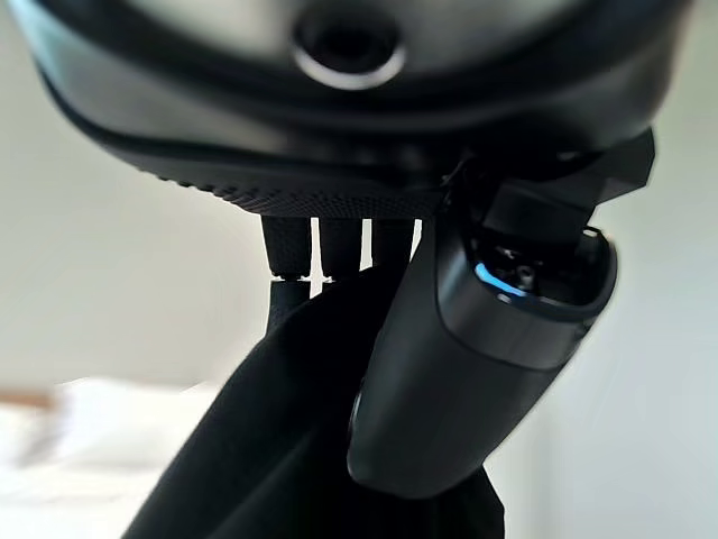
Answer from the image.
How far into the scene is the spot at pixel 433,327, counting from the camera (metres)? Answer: 0.064 metres
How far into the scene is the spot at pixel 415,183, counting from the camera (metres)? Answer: 0.067 metres
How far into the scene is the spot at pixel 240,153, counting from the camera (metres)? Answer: 0.060 metres
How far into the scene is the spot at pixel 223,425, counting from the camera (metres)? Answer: 0.090 metres
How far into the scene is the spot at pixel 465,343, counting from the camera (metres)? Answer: 0.062 metres
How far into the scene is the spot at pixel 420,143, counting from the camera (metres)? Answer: 0.057 metres
